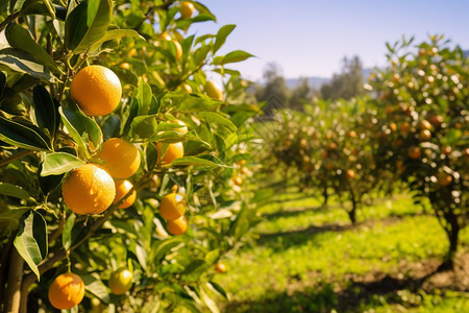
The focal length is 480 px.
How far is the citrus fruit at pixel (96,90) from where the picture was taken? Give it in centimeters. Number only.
66.8
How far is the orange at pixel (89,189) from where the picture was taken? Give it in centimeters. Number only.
66.2
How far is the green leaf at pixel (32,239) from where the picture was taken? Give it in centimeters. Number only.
67.9
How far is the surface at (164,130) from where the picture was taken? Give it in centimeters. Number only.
70.6
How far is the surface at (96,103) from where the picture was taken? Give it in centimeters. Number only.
67.2
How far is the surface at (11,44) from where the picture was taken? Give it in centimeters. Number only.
67.6
